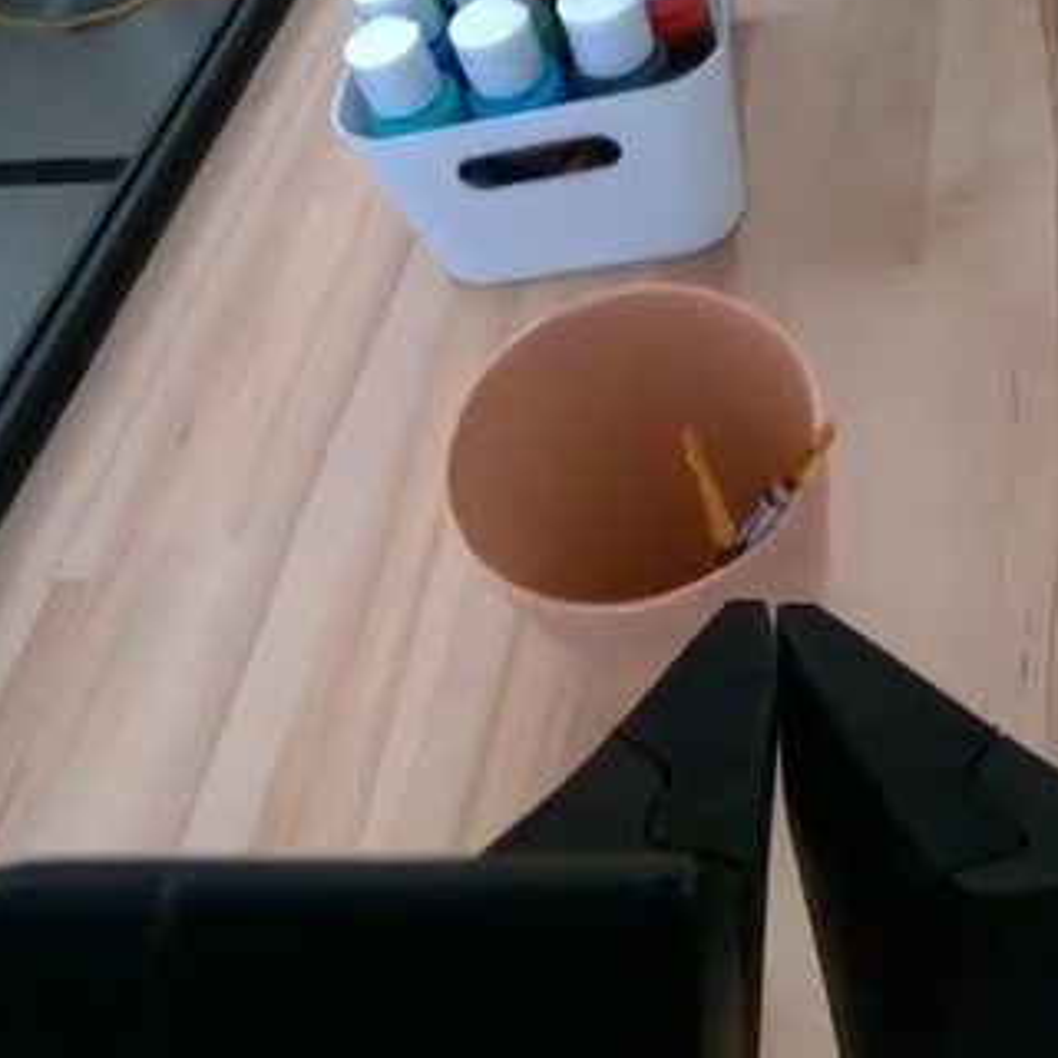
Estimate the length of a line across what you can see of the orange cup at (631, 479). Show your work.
Actual span ≈ 7.5 cm
Opposite edges: (473, 555), (819, 389)
Span in the image = √((819 − 473)² + (555 − 389)²) = 384 px
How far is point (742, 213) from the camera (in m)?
0.41
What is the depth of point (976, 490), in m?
0.33
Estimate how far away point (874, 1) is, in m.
0.47
